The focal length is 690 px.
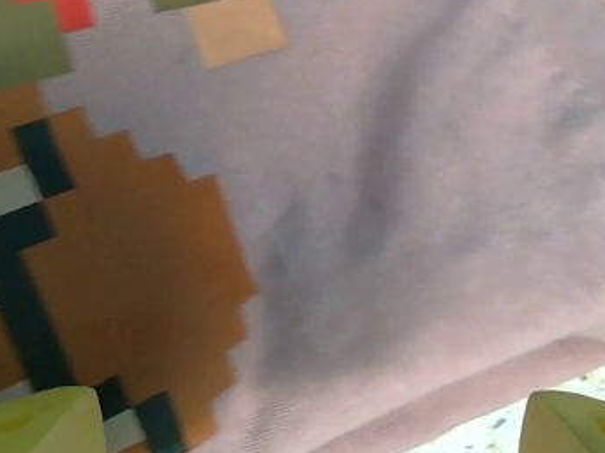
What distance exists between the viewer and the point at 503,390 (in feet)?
0.65

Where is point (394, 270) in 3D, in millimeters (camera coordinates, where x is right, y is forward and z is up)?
(21, 156, -10)

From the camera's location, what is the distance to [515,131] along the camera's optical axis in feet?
0.56

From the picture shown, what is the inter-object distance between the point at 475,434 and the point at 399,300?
0.07 meters

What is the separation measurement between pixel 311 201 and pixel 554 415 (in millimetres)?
81

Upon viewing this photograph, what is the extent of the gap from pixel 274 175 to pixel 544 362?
0.341ft

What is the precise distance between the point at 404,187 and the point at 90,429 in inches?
3.60

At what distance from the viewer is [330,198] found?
15.6 cm

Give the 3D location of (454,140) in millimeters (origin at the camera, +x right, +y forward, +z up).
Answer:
(36, 163, 21)

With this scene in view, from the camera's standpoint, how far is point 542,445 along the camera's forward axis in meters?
0.09

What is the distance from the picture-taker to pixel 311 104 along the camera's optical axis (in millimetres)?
154

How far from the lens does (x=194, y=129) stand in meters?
0.14

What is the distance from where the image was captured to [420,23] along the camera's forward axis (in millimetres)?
164

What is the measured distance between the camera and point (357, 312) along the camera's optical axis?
152 mm

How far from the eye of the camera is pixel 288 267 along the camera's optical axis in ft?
0.49

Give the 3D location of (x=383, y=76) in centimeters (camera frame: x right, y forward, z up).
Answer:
(1.9, 16.1, 3.6)
